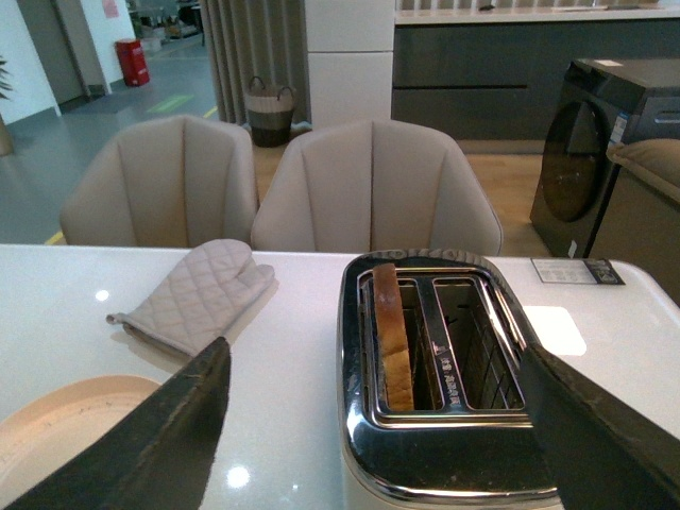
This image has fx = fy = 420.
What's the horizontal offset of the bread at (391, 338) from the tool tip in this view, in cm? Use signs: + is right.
2.9

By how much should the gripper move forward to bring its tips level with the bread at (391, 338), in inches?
6.3

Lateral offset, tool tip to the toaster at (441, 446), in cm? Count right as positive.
5.2

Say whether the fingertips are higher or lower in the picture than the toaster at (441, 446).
higher

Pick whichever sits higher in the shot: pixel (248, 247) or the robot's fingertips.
pixel (248, 247)

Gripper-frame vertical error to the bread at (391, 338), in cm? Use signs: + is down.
13.2

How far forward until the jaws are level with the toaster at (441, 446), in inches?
3.4

